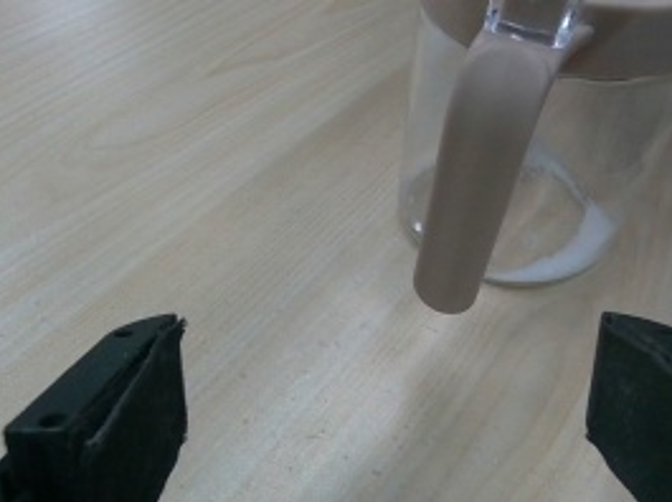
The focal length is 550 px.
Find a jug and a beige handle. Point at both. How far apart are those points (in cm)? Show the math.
Jug: at (503, 133), depth ≈ 11.2 cm
Beige handle: at (510, 64), depth ≈ 10.6 cm
Gap in the image plane ≈ 1.2 cm
Depth gap = 11.2 − 10.6 = 0.6 cm
Straight-line distance = √(gap in the image plane² + depth gap²) = √(1.2² + 0.6²) = 1.3 cm
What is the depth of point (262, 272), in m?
0.192
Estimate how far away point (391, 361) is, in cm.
17.1
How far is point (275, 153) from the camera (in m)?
0.232
